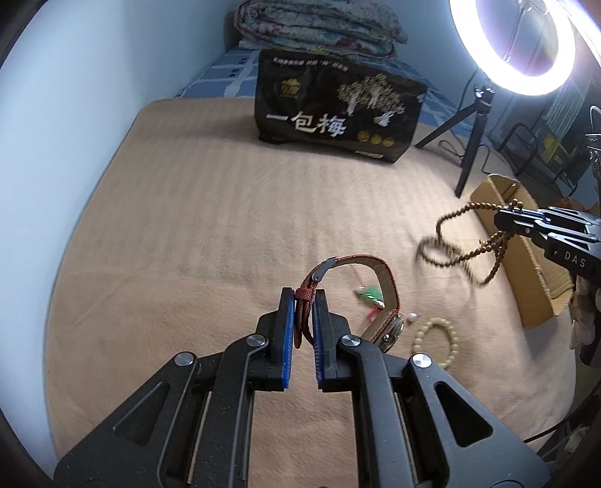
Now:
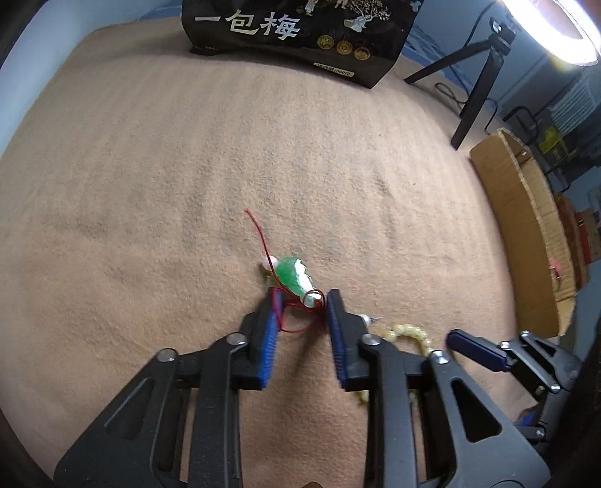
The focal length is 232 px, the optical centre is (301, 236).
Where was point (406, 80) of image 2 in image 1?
[417, 145]
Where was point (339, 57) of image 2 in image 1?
[373, 146]
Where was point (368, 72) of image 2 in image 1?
[392, 153]
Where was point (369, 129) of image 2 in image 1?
[399, 200]
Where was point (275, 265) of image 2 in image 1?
[362, 290]
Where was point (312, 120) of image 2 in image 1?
[364, 200]
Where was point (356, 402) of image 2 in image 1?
hidden
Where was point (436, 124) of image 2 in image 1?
[443, 182]
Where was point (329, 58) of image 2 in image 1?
[366, 147]
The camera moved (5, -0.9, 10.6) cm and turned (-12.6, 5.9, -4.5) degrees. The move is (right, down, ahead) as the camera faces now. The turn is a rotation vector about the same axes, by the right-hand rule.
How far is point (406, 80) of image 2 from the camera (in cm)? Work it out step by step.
In image 1: (417, 145)
Lens distortion: too large to triangulate
Depth: about 27.2 cm
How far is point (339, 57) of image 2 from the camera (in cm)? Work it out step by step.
In image 1: (373, 146)
Lens distortion: too large to triangulate
Depth: about 18.7 cm
